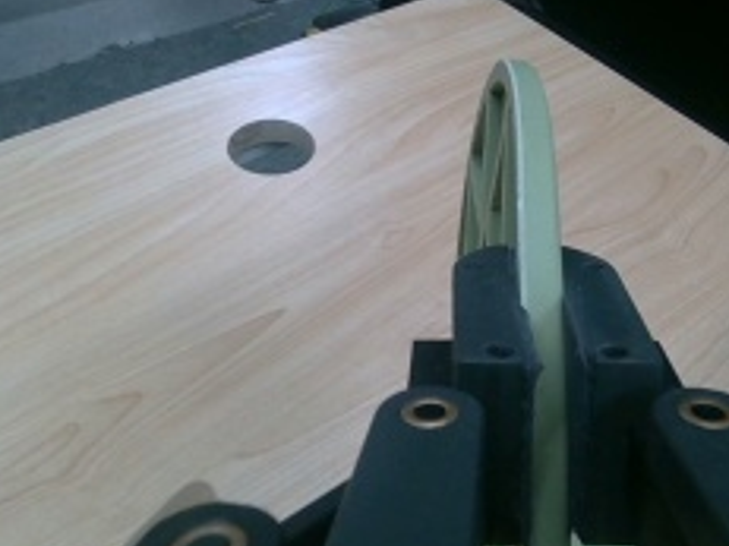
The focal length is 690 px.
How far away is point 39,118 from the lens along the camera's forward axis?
1.319 metres

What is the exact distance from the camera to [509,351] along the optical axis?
0.260 ft

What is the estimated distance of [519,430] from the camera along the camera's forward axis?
0.078m

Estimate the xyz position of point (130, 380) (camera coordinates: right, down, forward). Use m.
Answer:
(-0.098, 0.046, 0.309)

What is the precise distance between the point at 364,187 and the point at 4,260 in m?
0.180

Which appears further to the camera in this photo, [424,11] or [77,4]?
[77,4]

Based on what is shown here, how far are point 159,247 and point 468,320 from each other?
294 millimetres

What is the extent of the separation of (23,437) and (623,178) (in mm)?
339

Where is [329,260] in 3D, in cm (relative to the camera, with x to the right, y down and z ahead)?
(-1.7, -0.6, 35.6)

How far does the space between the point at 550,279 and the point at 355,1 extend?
66.45 inches

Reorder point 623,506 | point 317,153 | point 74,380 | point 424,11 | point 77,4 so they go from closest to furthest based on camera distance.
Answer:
point 623,506, point 74,380, point 317,153, point 424,11, point 77,4

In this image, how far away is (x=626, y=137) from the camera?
17.04 inches

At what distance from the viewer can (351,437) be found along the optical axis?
11.55 inches

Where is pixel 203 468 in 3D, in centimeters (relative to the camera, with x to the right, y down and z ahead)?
(-6.3, 7.8, 28.4)

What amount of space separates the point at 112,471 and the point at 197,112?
228mm

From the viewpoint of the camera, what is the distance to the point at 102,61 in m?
1.441

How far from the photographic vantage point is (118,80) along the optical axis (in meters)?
1.404

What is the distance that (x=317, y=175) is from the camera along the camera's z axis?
0.396 meters

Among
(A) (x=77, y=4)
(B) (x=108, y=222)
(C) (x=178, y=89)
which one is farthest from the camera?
(A) (x=77, y=4)

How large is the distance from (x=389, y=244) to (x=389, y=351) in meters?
0.067

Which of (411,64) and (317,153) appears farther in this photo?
(411,64)

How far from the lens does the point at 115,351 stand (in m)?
0.317

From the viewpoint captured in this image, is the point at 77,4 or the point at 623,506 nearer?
the point at 623,506
